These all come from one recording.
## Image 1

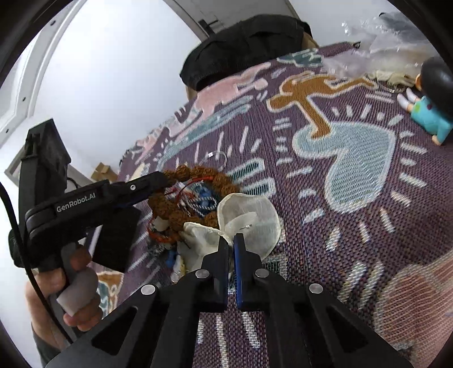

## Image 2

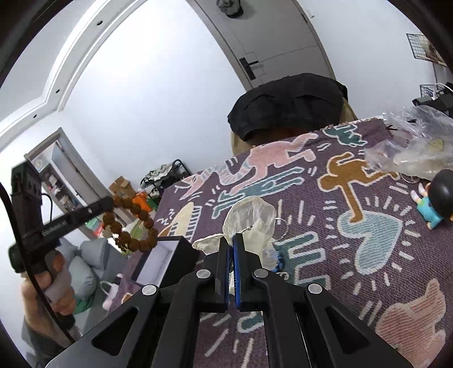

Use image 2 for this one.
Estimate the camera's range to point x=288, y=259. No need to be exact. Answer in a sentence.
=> Looking through the camera, point x=288, y=259 is about 9 inches away.
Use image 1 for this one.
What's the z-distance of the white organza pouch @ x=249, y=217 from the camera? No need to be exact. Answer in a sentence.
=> Looking through the camera, the white organza pouch @ x=249, y=217 is about 6 inches away.
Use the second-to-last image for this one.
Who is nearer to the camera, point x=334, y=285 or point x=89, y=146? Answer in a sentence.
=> Between point x=334, y=285 and point x=89, y=146, the one that comes first in depth is point x=334, y=285.
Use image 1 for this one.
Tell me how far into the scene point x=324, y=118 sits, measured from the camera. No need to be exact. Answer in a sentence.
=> The camera sees point x=324, y=118 at a depth of 6 inches.
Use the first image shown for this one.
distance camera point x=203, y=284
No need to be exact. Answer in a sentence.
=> The depth of point x=203, y=284 is 3 inches.
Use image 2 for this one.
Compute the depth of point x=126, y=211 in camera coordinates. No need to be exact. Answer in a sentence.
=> The depth at point x=126, y=211 is 97 inches.
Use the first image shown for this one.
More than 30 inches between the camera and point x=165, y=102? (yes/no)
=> Yes.
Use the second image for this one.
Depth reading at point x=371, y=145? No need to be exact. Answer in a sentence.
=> Looking through the camera, point x=371, y=145 is about 12 inches away.
